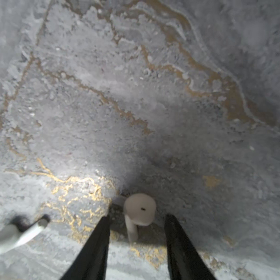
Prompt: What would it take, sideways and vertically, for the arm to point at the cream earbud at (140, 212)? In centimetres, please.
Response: 0.3 cm right, 0.9 cm up

